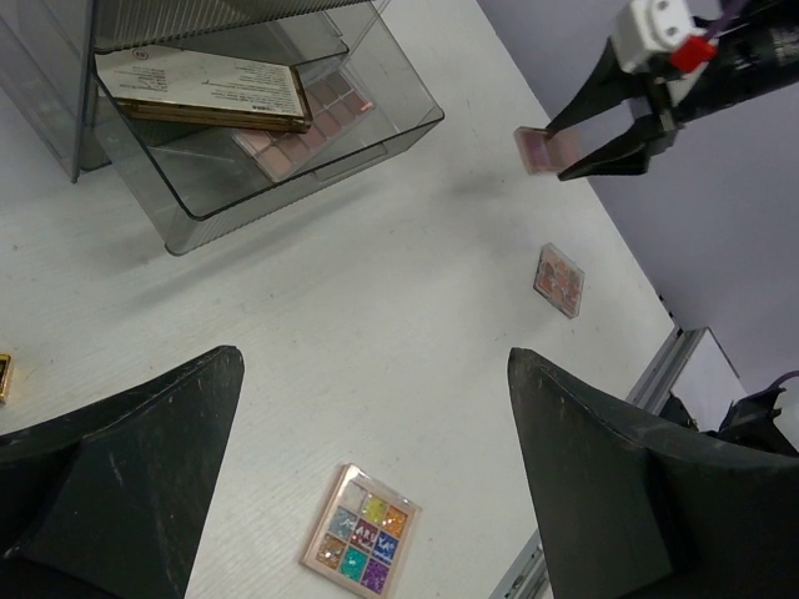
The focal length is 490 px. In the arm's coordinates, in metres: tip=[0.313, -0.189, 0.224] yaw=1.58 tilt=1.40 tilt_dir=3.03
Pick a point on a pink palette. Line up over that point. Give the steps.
Pink palette: pixel (317, 127)
Spot straight below the gripper: (200, 458)
Gap right in the image ≈ 0.026 m
Gap up in the image ≈ 0.232 m
Image right, in the arm's axes = (cos(yaw), sin(yaw)) = (cos(1.58), sin(1.58)) = (-0.009, 1.000)
Image up, in the arm's axes = (-sin(yaw), cos(yaw)) = (-1.000, -0.009)
Move = gap right × image right + gap up × image up = 0.026 × (-0.009, 1.000) + 0.232 × (-1.000, -0.009) = (-0.232, 0.024) m
Goal = tip + move = (0.313, -0.189) + (-0.232, 0.024) = (0.081, -0.165) m
Distance to move = √((-0.232)² + 0.024²) = 0.233 m
Already lined up (within 0.02 m)? 0.233 ≥ 0.02, so no
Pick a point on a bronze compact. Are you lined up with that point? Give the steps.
Bronze compact: pixel (206, 90)
Spot straight below the gripper: (200, 458)
Gap right in the image ≈ -0.056 m
Gap up in the image ≈ 0.203 m
Image right, in the arm's axes = (cos(yaw), sin(yaw)) = (cos(1.58), sin(1.58)) = (-0.009, 1.000)
Image up, in the arm's axes = (-sin(yaw), cos(yaw)) = (-1.000, -0.009)
Move = gap right × image right + gap up × image up = -0.056 × (-0.009, 1.000) + 0.203 × (-1.000, -0.009) = (-0.202, -0.058) m
Goal = tip + move = (0.313, -0.189) + (-0.202, -0.058) = (0.111, -0.247) m
Distance to move = √((-0.202)² + (-0.058)²) = 0.210 m
Lined up (within 0.02 m)? 0.210 ≥ 0.02, so no
